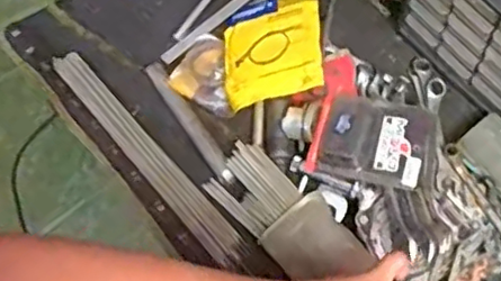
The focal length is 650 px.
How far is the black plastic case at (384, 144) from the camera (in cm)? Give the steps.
Edges: (321, 133), (437, 153)
True span ≈ 13.7 cm
Apparent span = √((437 - 321)² + (153 - 133)²) = 118 px
Distance = focal length × true span / apparent span = 650 × 13.7 / 118 = 75.5 cm
